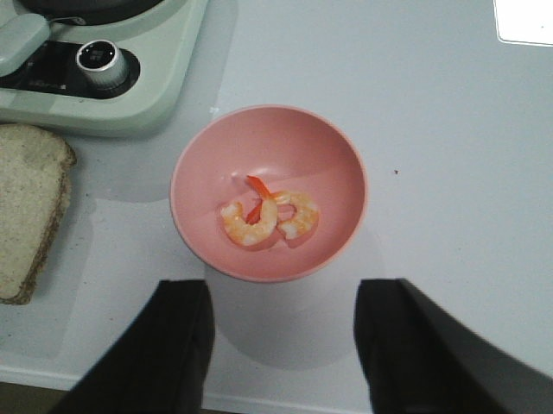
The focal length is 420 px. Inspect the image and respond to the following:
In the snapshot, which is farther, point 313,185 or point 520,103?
point 520,103

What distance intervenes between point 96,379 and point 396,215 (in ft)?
0.958

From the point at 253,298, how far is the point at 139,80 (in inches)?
7.41

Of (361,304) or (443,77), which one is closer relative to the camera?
(361,304)

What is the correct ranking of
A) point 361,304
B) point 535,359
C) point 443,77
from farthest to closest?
1. point 443,77
2. point 535,359
3. point 361,304

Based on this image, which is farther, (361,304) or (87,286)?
(87,286)

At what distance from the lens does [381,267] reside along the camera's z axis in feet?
1.050

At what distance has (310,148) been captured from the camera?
32.8 cm

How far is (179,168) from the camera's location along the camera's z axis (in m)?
0.291

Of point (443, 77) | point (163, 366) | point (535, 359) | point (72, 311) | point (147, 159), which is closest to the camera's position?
point (163, 366)

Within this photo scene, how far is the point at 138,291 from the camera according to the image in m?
0.318

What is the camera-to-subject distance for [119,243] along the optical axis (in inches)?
13.17

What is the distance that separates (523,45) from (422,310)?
422 millimetres

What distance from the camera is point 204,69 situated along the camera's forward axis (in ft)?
1.338

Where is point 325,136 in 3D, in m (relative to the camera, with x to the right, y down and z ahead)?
(0.034, -0.046, 0.315)

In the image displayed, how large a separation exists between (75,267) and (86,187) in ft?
0.228

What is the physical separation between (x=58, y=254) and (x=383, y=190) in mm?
263

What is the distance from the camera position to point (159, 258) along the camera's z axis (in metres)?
0.329

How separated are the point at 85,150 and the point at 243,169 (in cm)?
14.7

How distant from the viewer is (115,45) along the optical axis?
0.317m

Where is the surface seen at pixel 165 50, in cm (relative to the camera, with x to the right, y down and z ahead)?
(-9.2, -11.9, 34.1)

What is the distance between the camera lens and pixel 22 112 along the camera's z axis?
32.5cm

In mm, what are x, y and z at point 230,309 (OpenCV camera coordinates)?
(-36, 82, 310)
